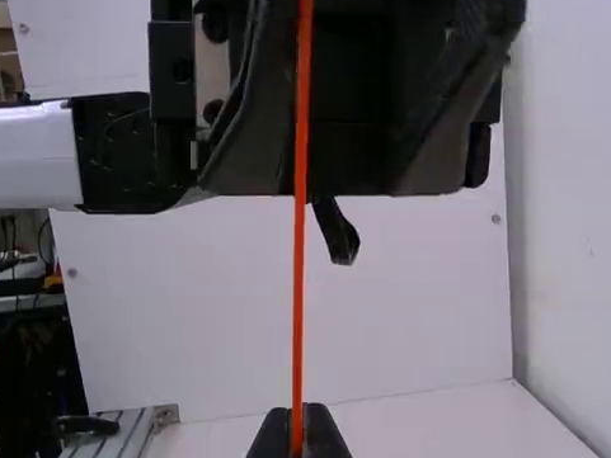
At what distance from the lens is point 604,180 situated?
0.66 m

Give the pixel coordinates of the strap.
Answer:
[300,221]

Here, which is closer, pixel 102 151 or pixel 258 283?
pixel 102 151

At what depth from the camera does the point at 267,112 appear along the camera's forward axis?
4.20 inches

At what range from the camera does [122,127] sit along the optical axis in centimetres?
22.9

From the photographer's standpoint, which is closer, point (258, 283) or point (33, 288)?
point (258, 283)

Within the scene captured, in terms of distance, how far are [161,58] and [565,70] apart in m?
0.72

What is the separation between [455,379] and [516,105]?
49.8cm

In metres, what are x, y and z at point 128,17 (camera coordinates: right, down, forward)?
(-0.277, -0.332, 0.787)

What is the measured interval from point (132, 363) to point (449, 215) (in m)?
0.61

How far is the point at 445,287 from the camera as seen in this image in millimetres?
883

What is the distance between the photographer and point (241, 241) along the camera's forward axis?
2.772ft

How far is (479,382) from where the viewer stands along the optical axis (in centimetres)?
91.1

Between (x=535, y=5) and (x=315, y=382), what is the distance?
713 mm

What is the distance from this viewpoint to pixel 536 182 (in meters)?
0.82

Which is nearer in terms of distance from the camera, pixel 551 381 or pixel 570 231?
pixel 570 231

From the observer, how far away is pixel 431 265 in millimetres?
876

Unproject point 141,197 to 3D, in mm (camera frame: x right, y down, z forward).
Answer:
(-77, -15, 234)
